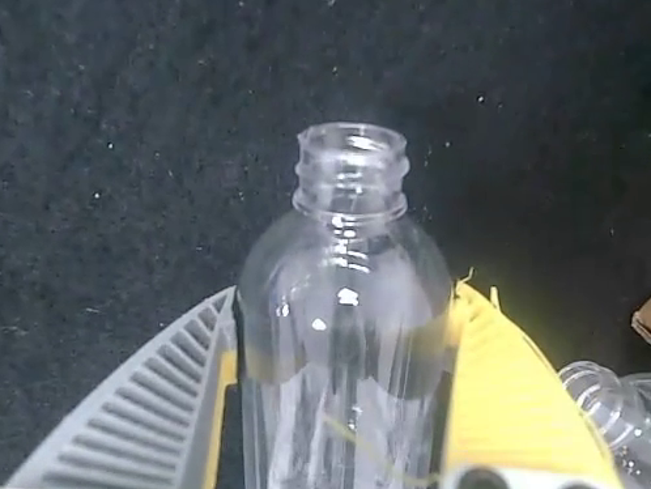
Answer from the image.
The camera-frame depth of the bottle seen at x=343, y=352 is 0.111 meters.
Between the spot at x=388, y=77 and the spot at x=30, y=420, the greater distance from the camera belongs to the spot at x=30, y=420.
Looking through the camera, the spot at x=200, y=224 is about 0.143 meters away.
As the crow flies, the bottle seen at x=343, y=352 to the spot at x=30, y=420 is 0.100 meters.
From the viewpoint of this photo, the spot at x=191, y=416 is 0.094 meters away.
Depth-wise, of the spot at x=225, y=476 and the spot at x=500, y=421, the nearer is the spot at x=500, y=421.
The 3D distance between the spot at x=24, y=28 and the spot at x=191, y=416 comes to 0.090 meters.
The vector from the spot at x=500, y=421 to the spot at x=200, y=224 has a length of 0.083 meters.
